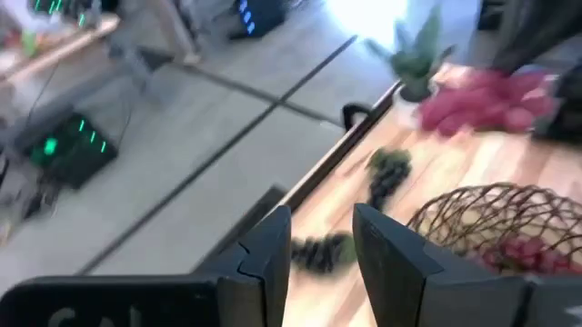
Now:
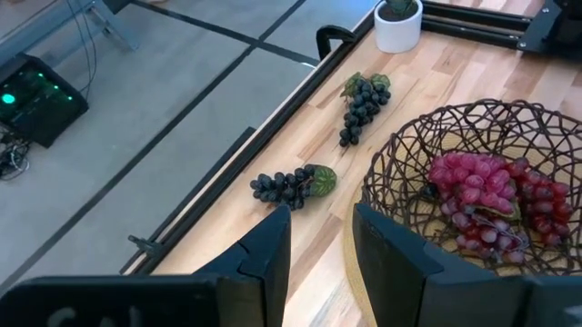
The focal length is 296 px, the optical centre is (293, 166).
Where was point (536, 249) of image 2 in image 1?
out of view
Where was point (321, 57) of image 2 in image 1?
[347, 128]
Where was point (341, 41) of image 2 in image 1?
[365, 114]
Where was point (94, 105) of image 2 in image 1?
[124, 154]
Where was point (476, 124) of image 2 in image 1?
[493, 203]
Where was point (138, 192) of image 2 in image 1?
[158, 240]
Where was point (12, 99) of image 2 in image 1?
[53, 146]
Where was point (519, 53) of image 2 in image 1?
[529, 135]
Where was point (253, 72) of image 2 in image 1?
[274, 129]
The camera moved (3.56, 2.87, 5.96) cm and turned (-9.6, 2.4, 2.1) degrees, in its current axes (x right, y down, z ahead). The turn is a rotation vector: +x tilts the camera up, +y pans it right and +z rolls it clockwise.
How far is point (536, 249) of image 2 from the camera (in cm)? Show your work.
Match in image 1: out of view, so can't triangulate
Depth by eye ≈ 37.9 cm
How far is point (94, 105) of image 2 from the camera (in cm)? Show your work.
Match in image 1: (124, 154)
Lens distortion: small
With the camera's turn undone = (124, 154) rotated by (9.6, -2.4, -2.1) degrees = (102, 109)
Shift in x = 102 - 94 = 8 px, too small to triangulate
Depth by eye ≈ 242.4 cm
